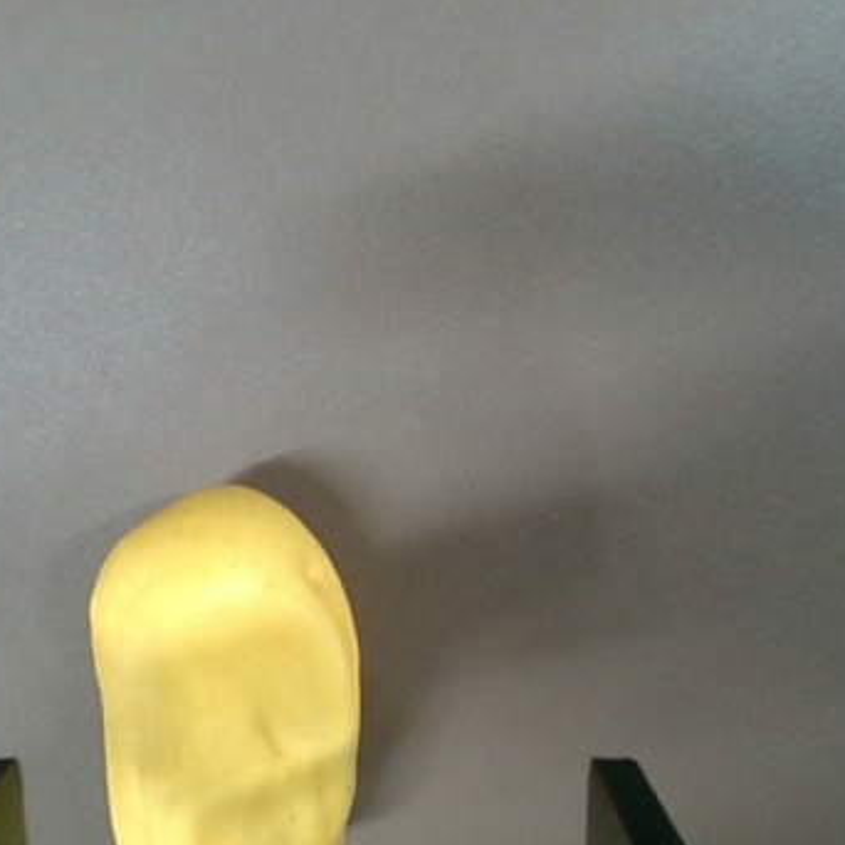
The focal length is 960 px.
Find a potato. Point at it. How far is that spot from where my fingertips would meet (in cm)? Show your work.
Where the fingertips would meet: at (308, 822), depth ~ 16.4 cm
Potato: at (228, 710), depth ~ 17.6 cm
Forward = object depth - fingertip depth = 17.6 - 16.4 = 1.2 cm
Right of the fingertips ~ -1.5 cm
Down from the fingertips ~ -1.6 cm
Total distance = sqrt(forward**2 + right**2 + down**2) = sqrt(1.2**2 + (-1.5)**2 + (-1.6)**2) = 2.5 cm
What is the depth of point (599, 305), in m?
0.20
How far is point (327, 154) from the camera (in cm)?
20.0
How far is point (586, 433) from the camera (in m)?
0.21
